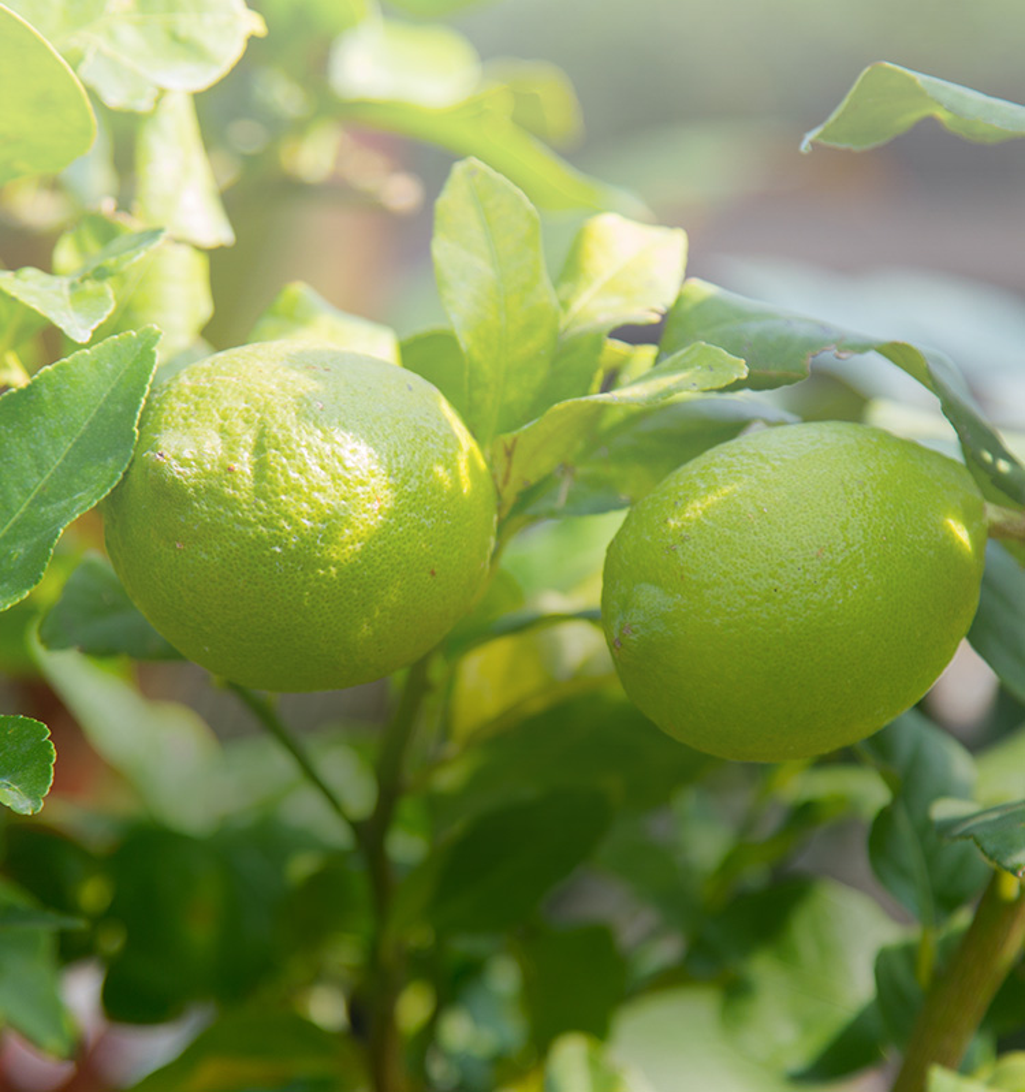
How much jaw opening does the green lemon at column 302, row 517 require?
57 mm
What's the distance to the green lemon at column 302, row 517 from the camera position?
226 mm
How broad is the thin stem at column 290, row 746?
3 mm
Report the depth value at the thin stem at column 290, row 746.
294 mm
